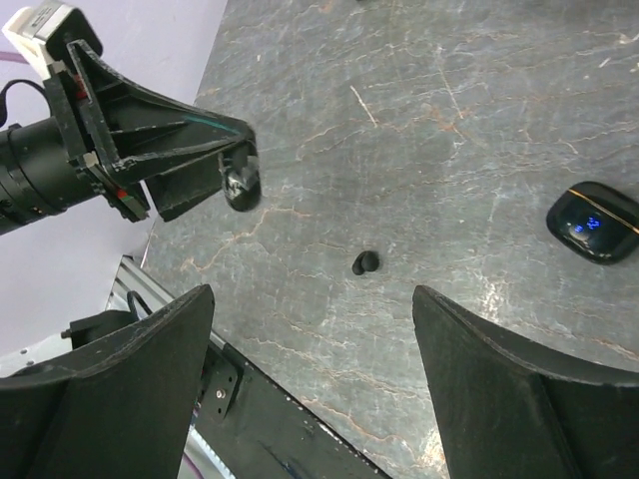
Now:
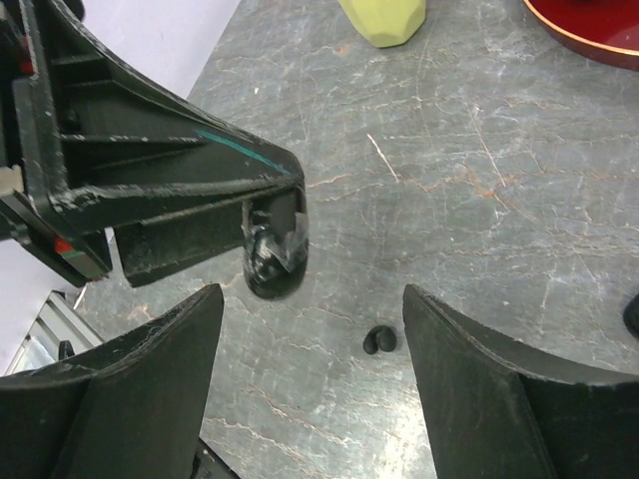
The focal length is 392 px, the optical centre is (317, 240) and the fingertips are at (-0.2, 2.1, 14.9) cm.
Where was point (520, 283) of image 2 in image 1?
[473, 203]
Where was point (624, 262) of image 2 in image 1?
[555, 174]
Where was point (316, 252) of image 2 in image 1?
[314, 197]
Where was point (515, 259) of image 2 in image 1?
[469, 183]
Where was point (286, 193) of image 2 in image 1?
[241, 145]
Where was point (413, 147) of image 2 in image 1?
[388, 92]
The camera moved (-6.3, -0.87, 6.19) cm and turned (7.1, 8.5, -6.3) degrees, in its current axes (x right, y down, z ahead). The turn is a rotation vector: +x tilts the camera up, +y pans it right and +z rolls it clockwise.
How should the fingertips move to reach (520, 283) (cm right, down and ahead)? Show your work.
Same point in image 1: (473, 203)
Lens distortion: small
Corrected for the turn = (473, 203) rotated by (-7.1, -8.5, 6.3) degrees = (409, 266)
Parallax in x = 409 − 520 = -111 px
Pixels from centre = 409 − 317 = 92 px
Depth = (focal length × move right − pixels from centre × move ahead) ÷ parallax = (392 × (-6.3) − 92 × 6.19) ÷ (-111) = (-2469.6 − 569.48) ÷ (-111) = -3039.08 ÷ (-111) = 27.4 cm
Right of the camera ≈ 14.4 cm
Down from the camera ≈ 3.1 cm
From the fingertips = (right, down, depth) − fingertips = (14.4, 3.1, 27.4) − (-0.2, 2.1, 14.9) = (14.6, 1.0, 12.5) cm
Between the fingers? no
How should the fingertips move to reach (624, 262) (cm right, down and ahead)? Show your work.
Same point in image 1: (555, 174)
Lens distortion: small
Corrected for the turn = (555, 174) rotated by (-7.1, -8.5, 6.3) degrees = (483, 247)
Parallax in x = 483 − 624 = -141 px
Pixels from centre = 483 − 317 = 166 px
Depth = (focal length × move right − pixels from centre × move ahead) ÷ parallax = (392 × (-6.3) − 166 × 6.19) ÷ (-141) = (-2469.6 − 1027.54) ÷ (-141) = -3497.14 ÷ (-141) = 24.8 cm
Right of the camera ≈ 19.7 cm
Down from the camera ≈ 1.5 cm
From the fingertips = (right, down, depth) − fingertips = (19.7, 1.5, 24.8) − (-0.2, 2.1, 14.9) = (19.9, -0.6, 9.9) cm
Between the fingers? no
